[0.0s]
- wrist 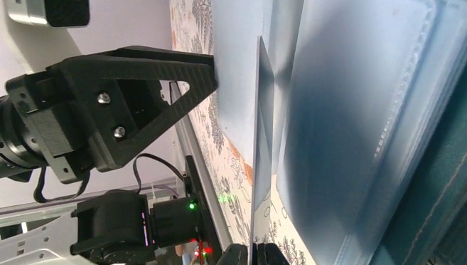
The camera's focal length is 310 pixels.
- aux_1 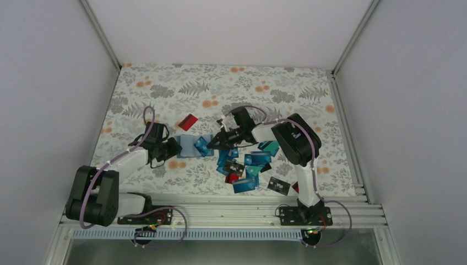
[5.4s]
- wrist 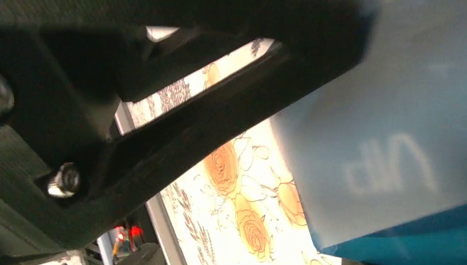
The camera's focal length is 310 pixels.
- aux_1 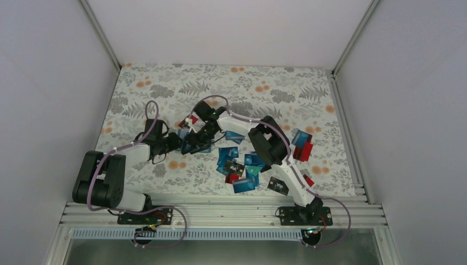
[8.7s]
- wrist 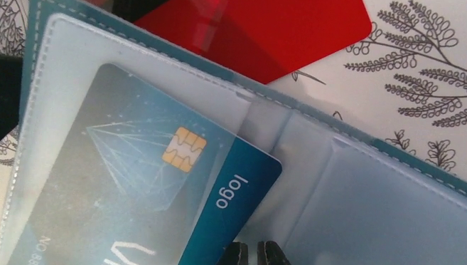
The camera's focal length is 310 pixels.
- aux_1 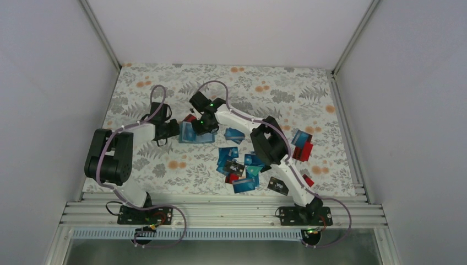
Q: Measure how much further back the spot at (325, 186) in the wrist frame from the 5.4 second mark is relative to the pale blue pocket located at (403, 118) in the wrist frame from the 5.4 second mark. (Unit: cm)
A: The spot at (325, 186) in the wrist frame from the 5.4 second mark is 3 centimetres farther back.
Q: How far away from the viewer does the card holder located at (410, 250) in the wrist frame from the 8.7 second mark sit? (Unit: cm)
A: About 8 centimetres from the camera.
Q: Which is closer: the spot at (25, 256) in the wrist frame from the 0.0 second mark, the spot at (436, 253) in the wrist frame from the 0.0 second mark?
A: It's the spot at (436, 253) in the wrist frame from the 0.0 second mark.
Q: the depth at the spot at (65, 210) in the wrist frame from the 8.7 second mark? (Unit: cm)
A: Maybe 9 centimetres.
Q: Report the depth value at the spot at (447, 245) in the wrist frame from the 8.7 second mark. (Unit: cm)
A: It's 8 centimetres away.
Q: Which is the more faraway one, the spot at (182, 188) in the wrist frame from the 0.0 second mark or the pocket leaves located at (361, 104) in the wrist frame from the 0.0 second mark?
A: The spot at (182, 188) in the wrist frame from the 0.0 second mark lies farther out.
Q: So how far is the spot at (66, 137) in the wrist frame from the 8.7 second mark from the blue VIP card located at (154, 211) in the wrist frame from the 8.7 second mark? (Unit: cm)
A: Just about 3 centimetres.
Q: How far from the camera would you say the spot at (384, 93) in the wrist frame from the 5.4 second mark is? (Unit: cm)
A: I'd estimate 7 centimetres.
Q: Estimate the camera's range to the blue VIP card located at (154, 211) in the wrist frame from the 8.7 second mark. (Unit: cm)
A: 9 centimetres from the camera.
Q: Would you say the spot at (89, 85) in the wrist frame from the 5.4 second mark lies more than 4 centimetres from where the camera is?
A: Yes
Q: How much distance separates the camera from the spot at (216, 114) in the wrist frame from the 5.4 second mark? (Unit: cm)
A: Maybe 6 centimetres.
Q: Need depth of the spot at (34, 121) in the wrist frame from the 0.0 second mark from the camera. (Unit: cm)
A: Depth: 17 centimetres.
